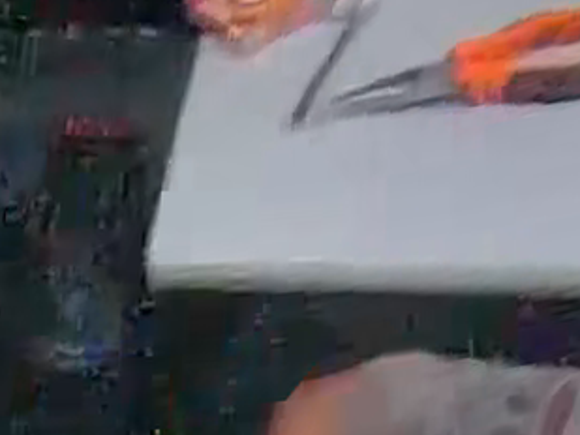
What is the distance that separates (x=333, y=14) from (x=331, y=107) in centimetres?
8.8

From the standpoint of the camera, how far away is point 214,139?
29.92 inches

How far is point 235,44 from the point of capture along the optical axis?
784 mm

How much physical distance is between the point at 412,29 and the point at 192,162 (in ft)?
0.50

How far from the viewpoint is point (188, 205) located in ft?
2.52

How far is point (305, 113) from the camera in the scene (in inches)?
29.63

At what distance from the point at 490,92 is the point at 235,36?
0.16m

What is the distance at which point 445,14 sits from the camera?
31.30 inches

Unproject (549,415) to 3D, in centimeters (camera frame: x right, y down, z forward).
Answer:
(11.4, 8.7, 58.6)

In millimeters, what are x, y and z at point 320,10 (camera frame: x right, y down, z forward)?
(18, -122, 796)

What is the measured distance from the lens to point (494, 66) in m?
0.72

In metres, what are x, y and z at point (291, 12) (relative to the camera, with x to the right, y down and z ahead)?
(0.001, -0.120, 0.793)

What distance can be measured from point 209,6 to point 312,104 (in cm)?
9.3

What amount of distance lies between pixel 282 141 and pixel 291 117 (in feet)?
0.07

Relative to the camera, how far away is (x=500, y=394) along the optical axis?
600 millimetres

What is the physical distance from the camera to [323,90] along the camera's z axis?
0.76m

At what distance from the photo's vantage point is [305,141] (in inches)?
29.27
